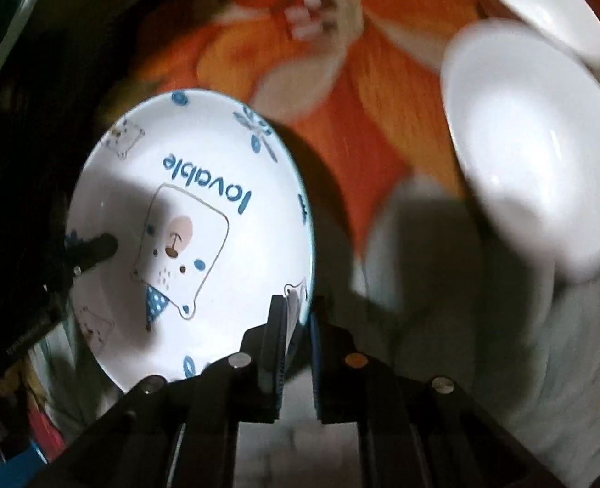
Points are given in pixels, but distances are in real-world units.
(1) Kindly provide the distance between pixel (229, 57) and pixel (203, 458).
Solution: approx 21.1 cm
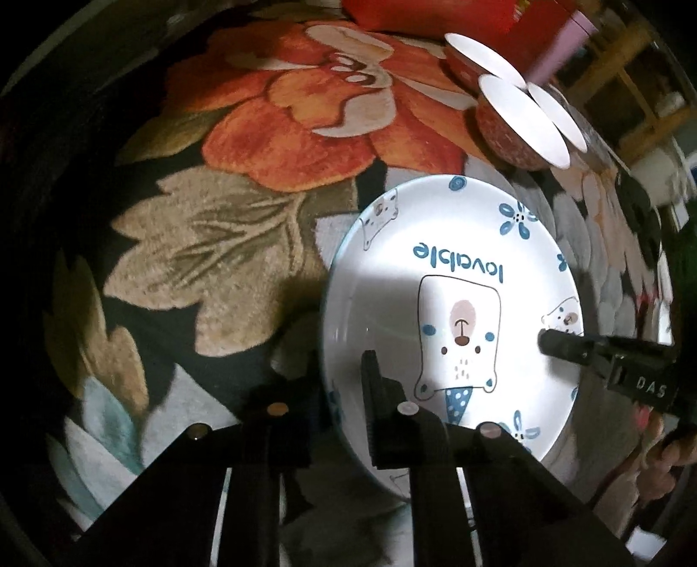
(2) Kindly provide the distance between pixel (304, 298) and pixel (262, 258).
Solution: approx 3.2 cm
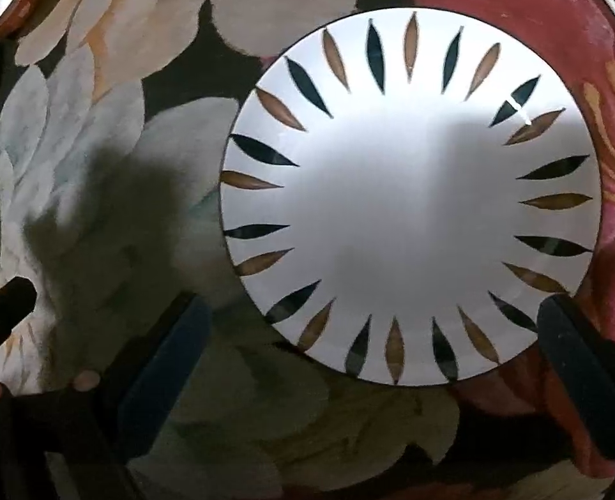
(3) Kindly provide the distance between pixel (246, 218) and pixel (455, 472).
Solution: approx 18.6 cm
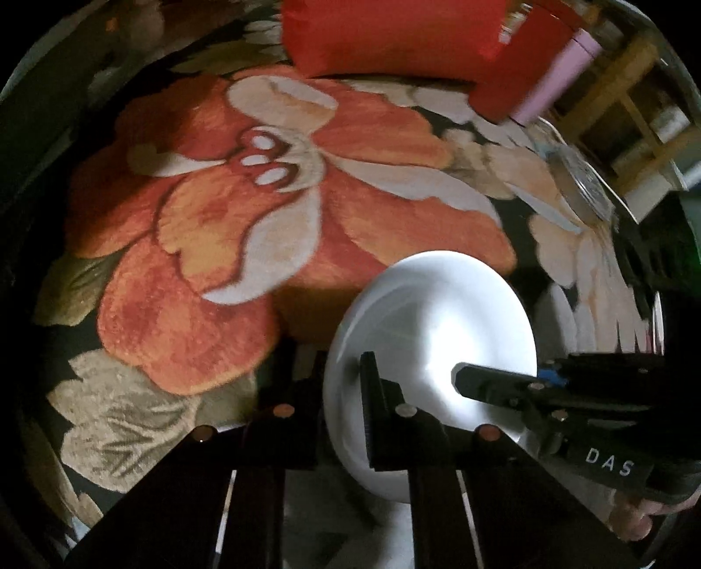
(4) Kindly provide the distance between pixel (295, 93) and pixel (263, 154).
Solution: approx 9.3 cm
